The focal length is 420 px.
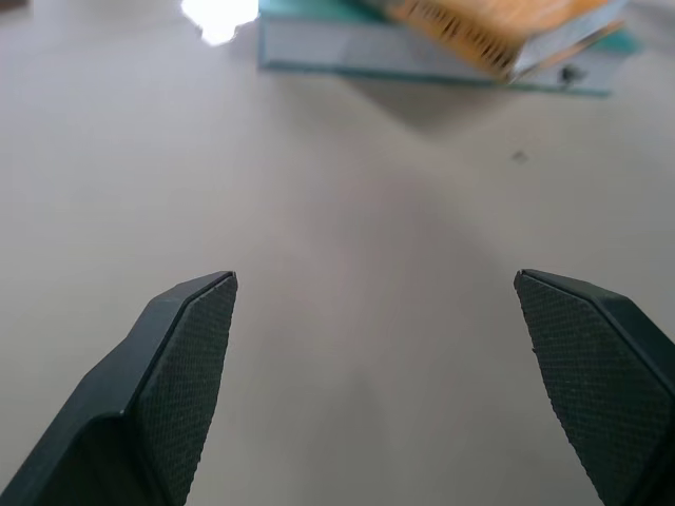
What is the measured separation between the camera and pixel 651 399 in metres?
0.06

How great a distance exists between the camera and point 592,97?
0.30 meters

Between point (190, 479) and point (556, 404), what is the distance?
72mm

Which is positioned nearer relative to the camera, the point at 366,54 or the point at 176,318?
the point at 176,318

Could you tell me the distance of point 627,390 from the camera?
0.213ft

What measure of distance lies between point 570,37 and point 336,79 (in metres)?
0.14

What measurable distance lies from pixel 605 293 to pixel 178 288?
3.33 inches

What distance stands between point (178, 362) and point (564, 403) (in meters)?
0.07

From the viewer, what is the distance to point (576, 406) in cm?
7.8

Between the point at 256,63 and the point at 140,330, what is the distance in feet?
0.80

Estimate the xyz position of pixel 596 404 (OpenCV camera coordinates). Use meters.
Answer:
(0.046, 0.026, 0.072)

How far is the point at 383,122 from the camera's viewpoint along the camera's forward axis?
0.823 feet

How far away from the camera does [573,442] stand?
0.08 metres

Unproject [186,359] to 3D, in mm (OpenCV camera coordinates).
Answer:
(-26, 18, 71)

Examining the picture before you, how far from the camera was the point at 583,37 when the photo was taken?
9.99 inches

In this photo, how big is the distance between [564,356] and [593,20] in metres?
0.26

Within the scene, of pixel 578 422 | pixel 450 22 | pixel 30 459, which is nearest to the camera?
pixel 30 459

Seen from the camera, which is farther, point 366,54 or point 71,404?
point 366,54

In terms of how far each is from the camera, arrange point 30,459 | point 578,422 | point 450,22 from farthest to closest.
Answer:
point 450,22
point 578,422
point 30,459

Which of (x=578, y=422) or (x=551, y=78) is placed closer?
(x=578, y=422)

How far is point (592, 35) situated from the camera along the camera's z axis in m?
0.26

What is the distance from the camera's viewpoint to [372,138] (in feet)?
0.79

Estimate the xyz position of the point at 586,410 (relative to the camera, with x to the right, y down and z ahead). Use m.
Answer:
(0.045, 0.029, 0.075)
